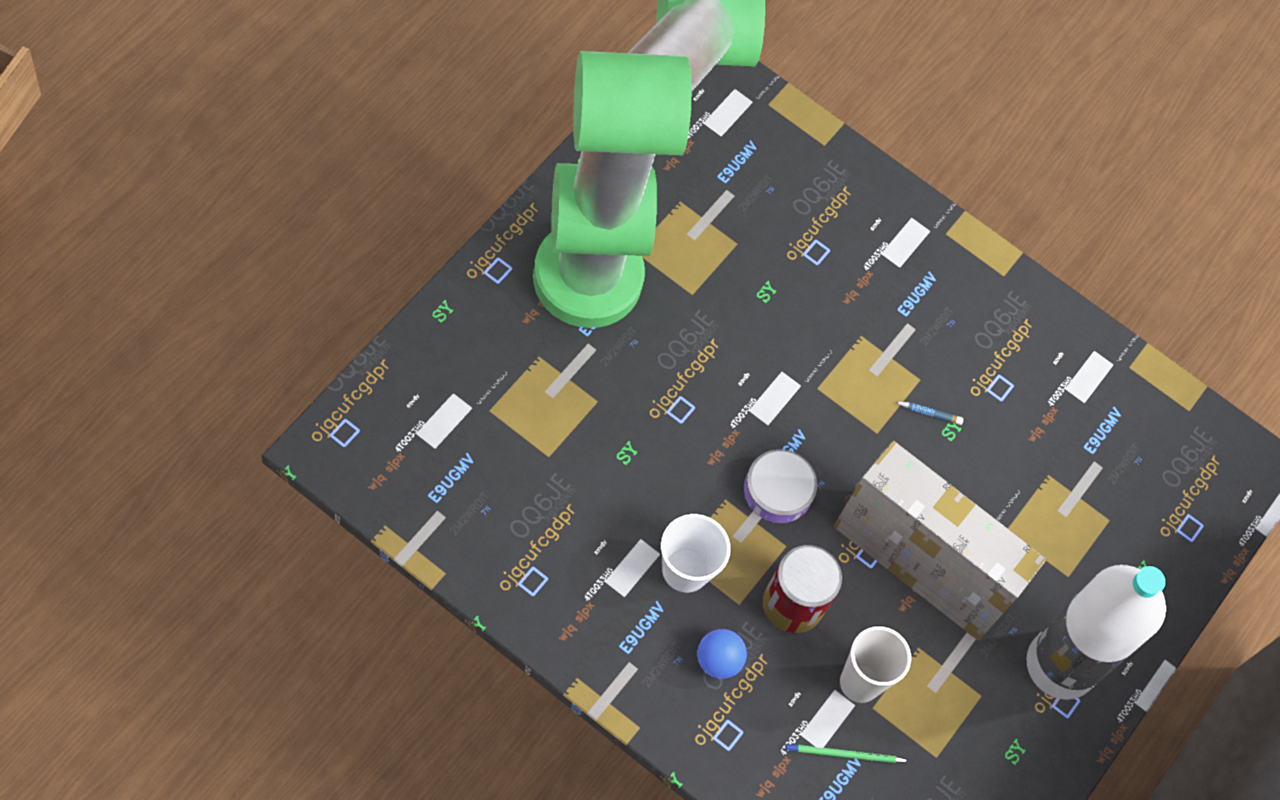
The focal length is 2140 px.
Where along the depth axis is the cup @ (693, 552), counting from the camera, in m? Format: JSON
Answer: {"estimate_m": 2.56}
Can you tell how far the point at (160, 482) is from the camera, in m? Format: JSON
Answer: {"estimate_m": 3.15}
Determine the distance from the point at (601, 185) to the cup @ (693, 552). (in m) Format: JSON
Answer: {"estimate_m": 0.47}
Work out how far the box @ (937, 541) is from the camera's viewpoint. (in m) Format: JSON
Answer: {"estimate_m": 2.44}
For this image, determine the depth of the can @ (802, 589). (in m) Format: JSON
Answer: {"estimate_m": 2.44}
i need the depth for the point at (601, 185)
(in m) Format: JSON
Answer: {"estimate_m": 2.38}
